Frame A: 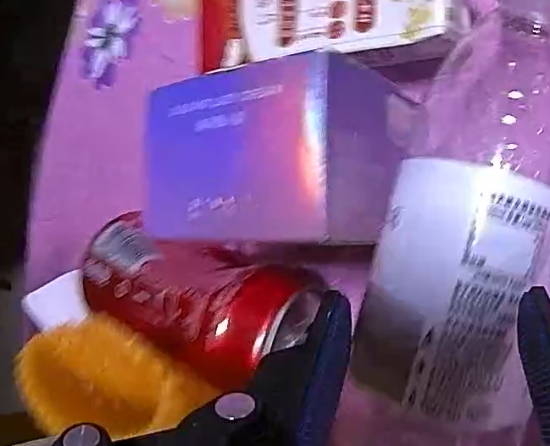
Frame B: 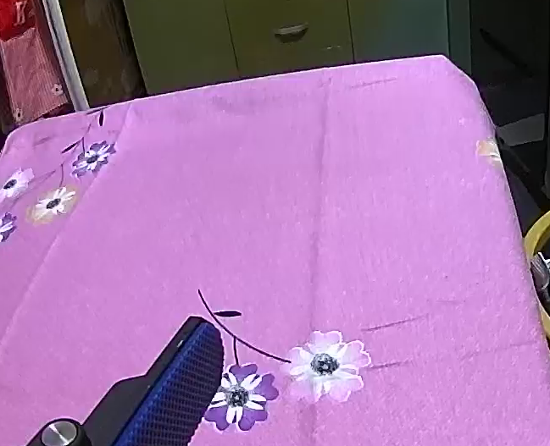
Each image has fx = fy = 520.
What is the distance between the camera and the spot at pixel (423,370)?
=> About 28.3 cm.
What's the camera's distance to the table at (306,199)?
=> The table at (306,199) sits about 44.7 cm away.
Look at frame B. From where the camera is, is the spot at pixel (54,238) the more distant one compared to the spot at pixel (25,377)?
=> Yes
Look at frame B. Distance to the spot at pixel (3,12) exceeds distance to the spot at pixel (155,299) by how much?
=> Roughly 86.7 cm.
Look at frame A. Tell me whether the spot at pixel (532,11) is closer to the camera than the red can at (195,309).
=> Yes
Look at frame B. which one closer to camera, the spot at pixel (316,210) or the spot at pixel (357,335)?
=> The spot at pixel (357,335) is the nearer one.
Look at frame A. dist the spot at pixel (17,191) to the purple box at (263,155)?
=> 157.6 cm or so.
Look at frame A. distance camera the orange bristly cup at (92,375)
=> Close to 15.0 cm.
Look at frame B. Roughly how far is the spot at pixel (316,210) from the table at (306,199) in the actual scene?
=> It's about 2.2 cm.
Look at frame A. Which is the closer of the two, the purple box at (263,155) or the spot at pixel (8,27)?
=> Pretty sure it's the purple box at (263,155).
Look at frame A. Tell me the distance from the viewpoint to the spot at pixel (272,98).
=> Approximately 15.9 cm.
